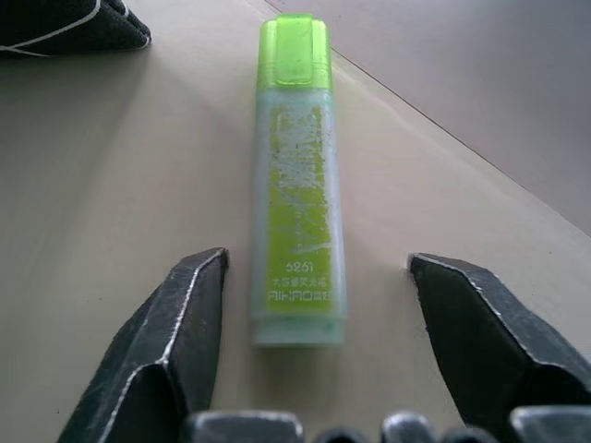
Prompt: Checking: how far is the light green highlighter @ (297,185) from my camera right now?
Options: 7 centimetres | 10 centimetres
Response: 10 centimetres

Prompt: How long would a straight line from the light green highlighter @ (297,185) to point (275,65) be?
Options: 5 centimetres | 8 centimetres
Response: 5 centimetres

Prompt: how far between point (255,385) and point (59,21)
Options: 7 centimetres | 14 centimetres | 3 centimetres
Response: 14 centimetres

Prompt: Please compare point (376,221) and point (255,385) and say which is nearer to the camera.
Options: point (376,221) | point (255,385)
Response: point (255,385)

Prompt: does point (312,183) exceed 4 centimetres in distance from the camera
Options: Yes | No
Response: Yes

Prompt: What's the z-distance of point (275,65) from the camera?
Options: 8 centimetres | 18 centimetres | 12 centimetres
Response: 12 centimetres

